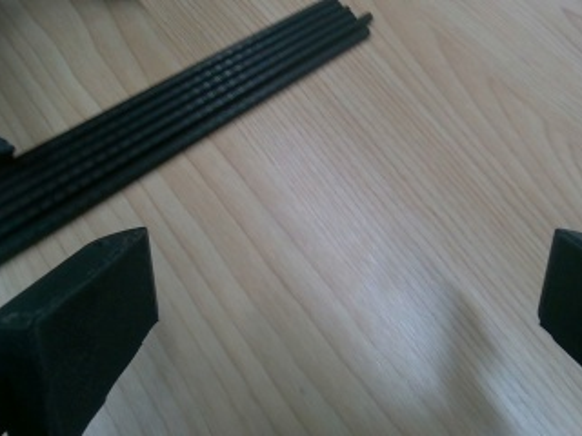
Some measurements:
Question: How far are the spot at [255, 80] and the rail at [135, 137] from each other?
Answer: 5.1 cm

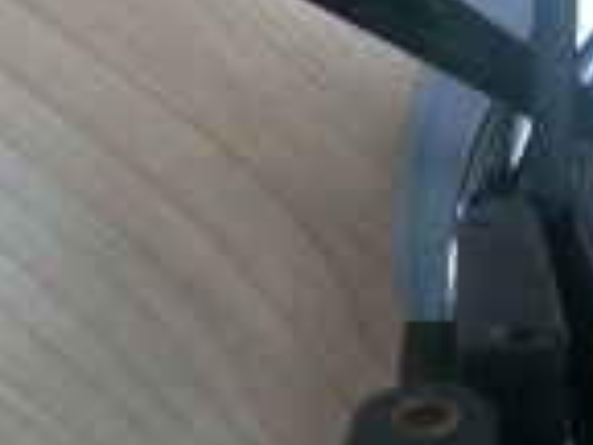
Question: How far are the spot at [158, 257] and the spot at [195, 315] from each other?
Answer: 1.3 cm

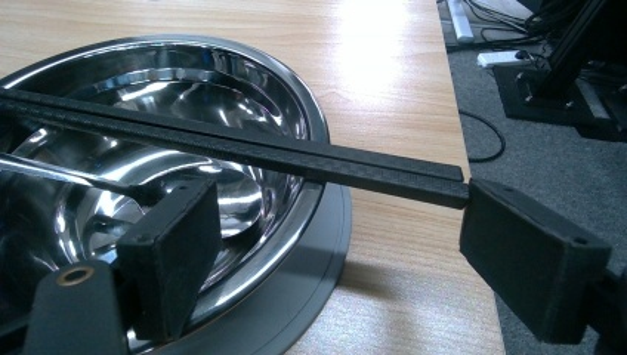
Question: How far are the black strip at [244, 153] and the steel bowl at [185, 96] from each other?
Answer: 8.3 cm

